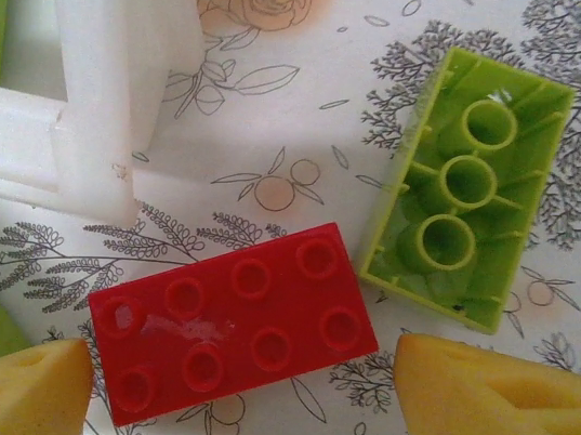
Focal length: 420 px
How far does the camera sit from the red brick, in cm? 8.7
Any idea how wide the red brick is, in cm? 2.7
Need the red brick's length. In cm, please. 5.5
